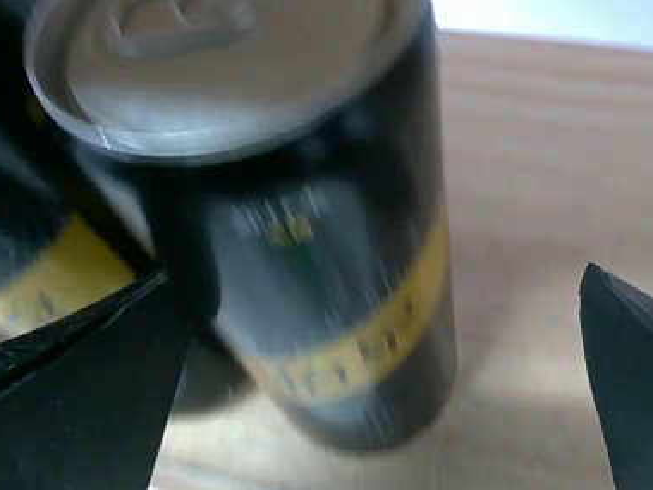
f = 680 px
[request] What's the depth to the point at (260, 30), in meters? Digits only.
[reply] 0.087
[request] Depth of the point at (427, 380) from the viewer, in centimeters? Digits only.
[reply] 16.3
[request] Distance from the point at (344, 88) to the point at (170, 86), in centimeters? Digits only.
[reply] 2.2
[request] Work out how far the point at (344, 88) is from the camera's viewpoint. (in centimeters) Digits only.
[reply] 8.0
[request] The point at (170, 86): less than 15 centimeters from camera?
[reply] Yes
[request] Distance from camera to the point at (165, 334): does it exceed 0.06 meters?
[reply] Yes
